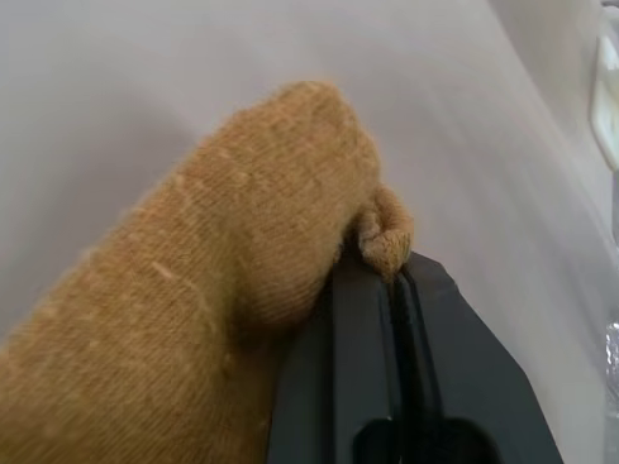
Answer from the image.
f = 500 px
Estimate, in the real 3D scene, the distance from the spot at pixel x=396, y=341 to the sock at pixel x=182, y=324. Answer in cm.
3 centimeters

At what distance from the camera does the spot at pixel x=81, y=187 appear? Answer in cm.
8 centimeters

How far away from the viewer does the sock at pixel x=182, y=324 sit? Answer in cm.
7 centimeters

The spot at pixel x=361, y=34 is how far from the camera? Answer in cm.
16 centimeters

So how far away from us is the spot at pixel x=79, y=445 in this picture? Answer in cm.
6 centimeters

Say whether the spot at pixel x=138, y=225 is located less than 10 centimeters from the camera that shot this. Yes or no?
Yes

